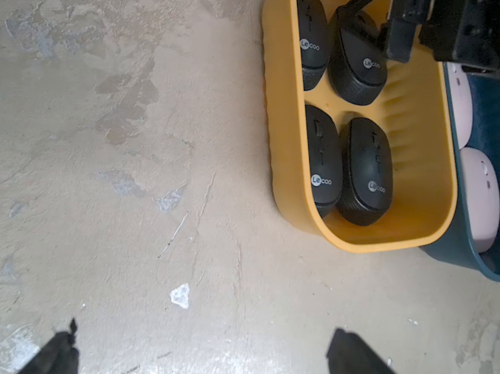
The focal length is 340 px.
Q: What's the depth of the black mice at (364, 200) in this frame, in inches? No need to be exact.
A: Close to 12 inches.
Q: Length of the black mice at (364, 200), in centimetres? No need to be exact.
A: close to 9 centimetres
